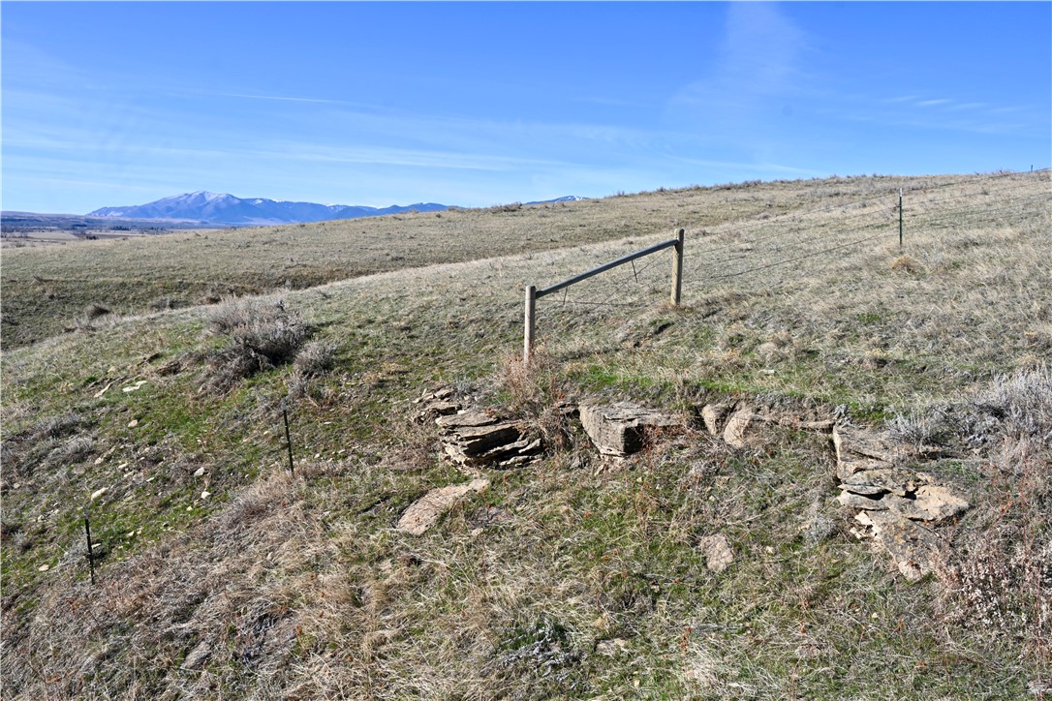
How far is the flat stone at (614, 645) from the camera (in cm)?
860.4
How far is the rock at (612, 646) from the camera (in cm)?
860.4
